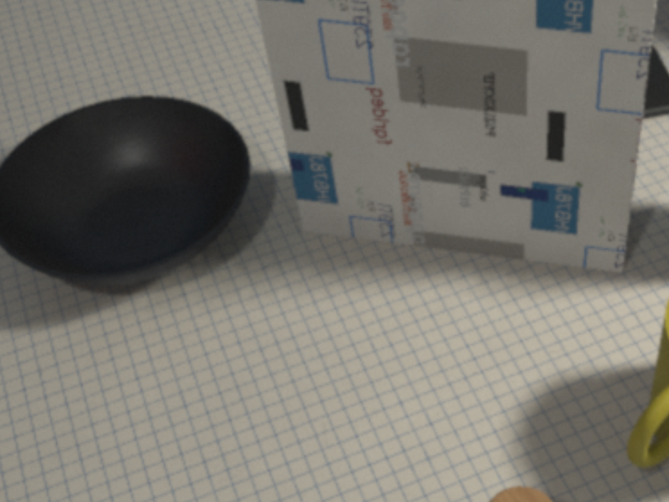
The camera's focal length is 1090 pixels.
What's the camera depth reading for the point at <493, 245>?
(1) 449mm (2) 311mm (3) 648mm
(3)
From this vantage point, how far off is the point at <475, 63>?
(1) 947mm (2) 185mm (3) 550mm (4) 319mm
(3)
Distance of the point at <322, 103> from the lens?
(1) 601mm (2) 301mm (3) 151mm
(1)
